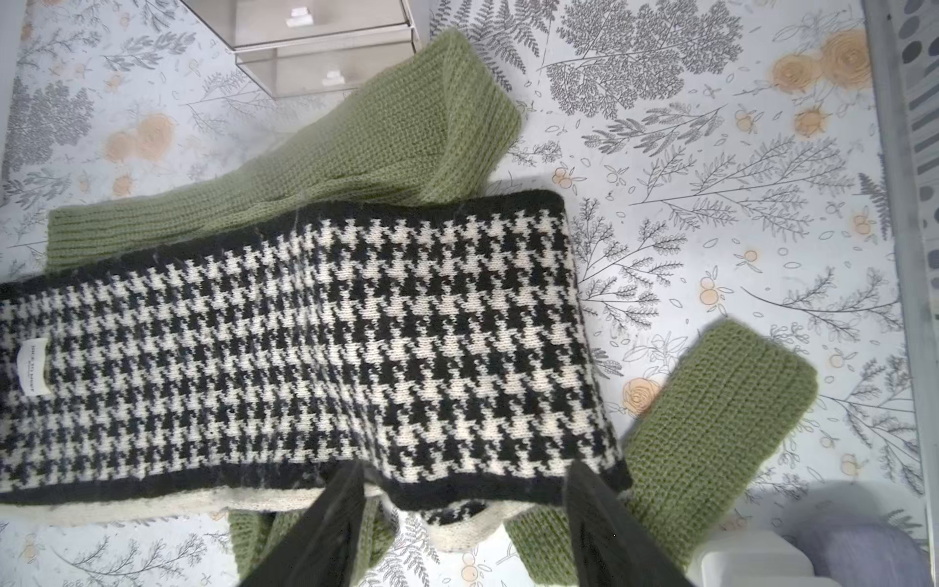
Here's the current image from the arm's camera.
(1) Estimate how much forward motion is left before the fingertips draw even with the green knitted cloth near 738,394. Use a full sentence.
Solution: To be level with the green knitted cloth near 738,394, the gripper must still advance 4.9 inches.
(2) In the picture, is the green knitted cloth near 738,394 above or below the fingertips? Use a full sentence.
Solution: The green knitted cloth near 738,394 appears above the fingertips in the picture.
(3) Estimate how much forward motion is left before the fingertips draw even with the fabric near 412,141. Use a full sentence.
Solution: To be level with the fabric near 412,141, the gripper must still advance 9.7 inches.
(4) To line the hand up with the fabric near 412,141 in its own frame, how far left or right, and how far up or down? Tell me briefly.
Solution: Shift 1.9 inches to the left and 2.8 inches up.
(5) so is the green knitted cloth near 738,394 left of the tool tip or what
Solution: No
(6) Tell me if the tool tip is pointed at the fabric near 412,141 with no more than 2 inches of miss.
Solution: No
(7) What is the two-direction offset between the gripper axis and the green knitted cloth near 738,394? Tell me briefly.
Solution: You'd move 7.9 inches to the right and 3.2 inches down.
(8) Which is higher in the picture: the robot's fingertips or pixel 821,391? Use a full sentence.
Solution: Pixel 821,391 is higher in the picture.
